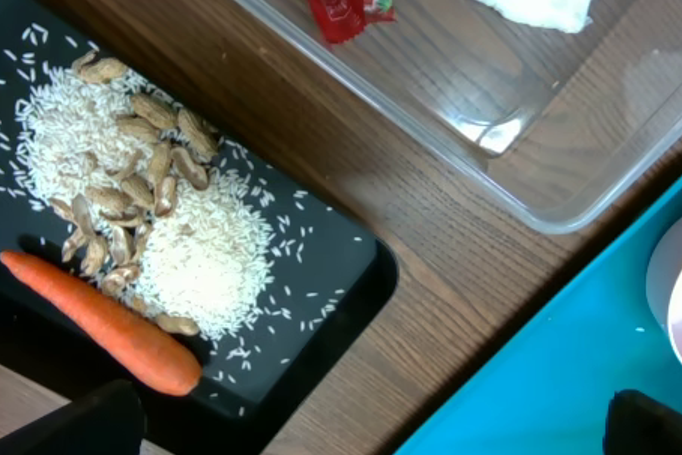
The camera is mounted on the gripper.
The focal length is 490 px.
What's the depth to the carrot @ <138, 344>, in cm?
29.3cm from the camera.

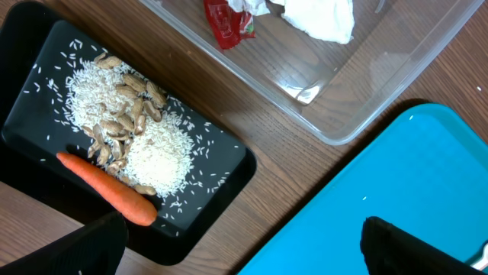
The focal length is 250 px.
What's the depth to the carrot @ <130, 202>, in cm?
29.5cm from the camera.

